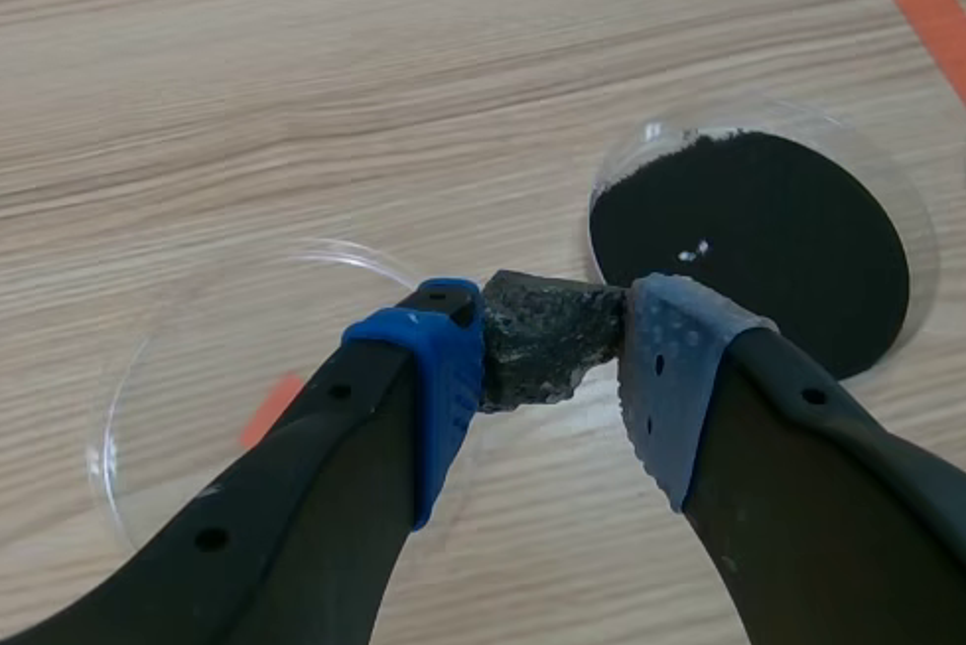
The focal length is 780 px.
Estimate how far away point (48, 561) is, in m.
0.179
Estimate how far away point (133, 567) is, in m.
0.074
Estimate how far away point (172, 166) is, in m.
0.230
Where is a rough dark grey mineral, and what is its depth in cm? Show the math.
Location: (549, 328)
Endpoints: (485, 341), (619, 343)
Apparent size = √((619 - 485)² + (343 - 341)²) = 134 px
Actual size ≈ 2.6 cm
Depth = focal length × actual size / apparent size = 780 × 2.6 / 134 = 15.1 cm
